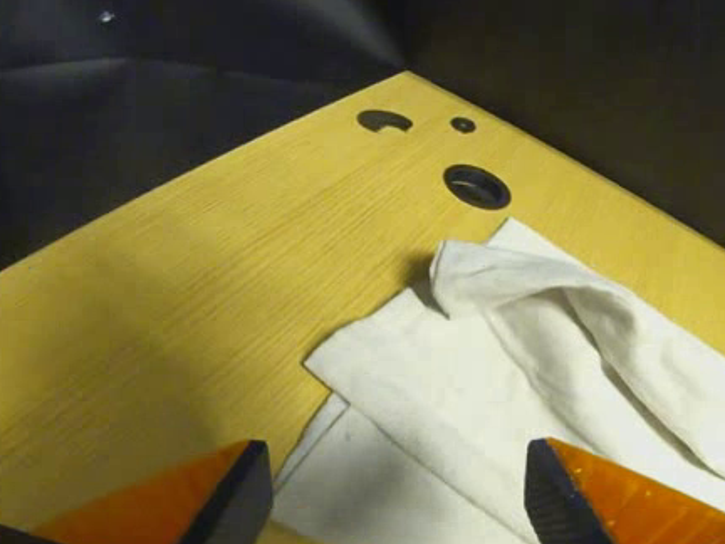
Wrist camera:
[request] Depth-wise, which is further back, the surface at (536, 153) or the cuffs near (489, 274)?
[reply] The farther one is the surface at (536, 153).
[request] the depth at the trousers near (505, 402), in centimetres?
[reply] The depth is 24.9 cm.
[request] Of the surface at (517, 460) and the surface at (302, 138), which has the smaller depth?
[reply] The surface at (517, 460) is closest.
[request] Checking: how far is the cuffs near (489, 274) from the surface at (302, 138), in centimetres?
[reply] ~20.0 cm
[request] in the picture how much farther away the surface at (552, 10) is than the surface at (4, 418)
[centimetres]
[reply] That's about 16.3 cm.
